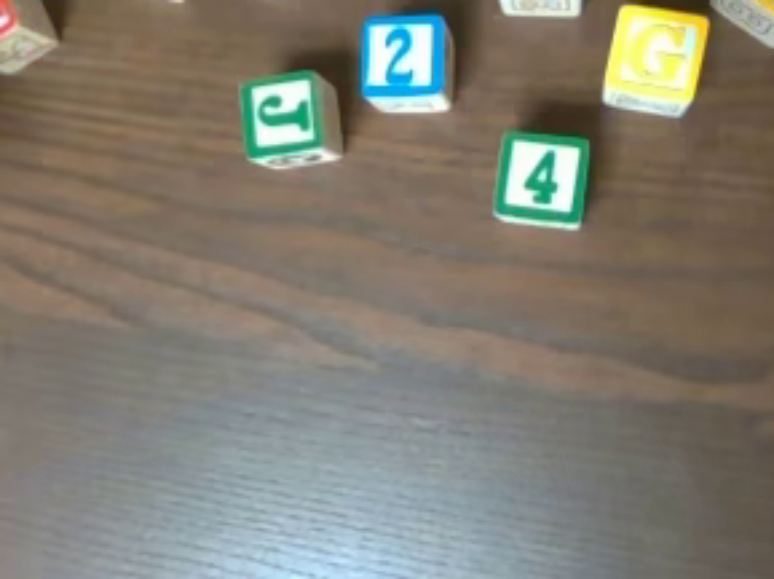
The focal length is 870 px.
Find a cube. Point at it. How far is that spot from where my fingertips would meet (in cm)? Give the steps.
Where the fingertips would meet: at (375, 524), depth ≈ 9.5 cm
Cube: at (293, 132), depth ≈ 32.2 cm
Ahead = object depth - fingertip depth = 32.2 - 9.5 = 22.7 cm
Right of the fingertips ≈ -3.1 cm
Down from the fingertips ≈ -6.2 cm
Straight-line distance = √(ahead² + right² + down²) = √(22.7² + (-3.1)² + (-6.2)²) = 23.7 cm
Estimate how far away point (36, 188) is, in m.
0.38
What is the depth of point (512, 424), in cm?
32.6
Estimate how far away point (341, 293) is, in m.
0.34
